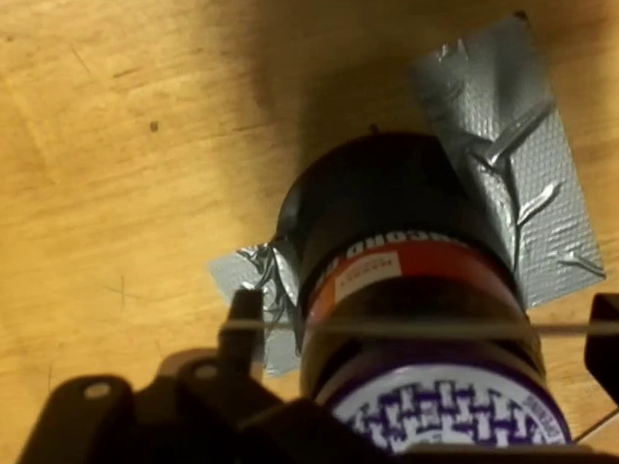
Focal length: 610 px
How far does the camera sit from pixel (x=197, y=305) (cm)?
About 29.9 cm from the camera.

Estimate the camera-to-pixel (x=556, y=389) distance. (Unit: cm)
Estimated at 30.6 cm.

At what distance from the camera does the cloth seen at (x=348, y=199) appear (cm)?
I can't tell, because I don't see any cloth.

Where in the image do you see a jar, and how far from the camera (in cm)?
(x=423, y=276), 18.5 cm

